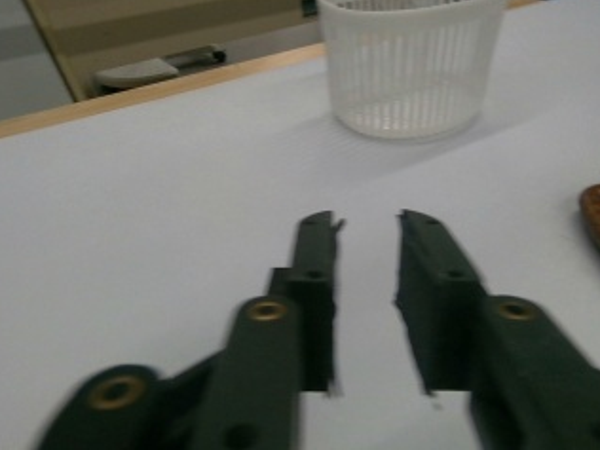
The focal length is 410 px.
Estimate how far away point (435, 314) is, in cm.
8.1
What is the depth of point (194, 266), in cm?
23.1
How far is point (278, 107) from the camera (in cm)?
36.9
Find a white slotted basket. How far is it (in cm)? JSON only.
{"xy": [409, 42], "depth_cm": 25.9}
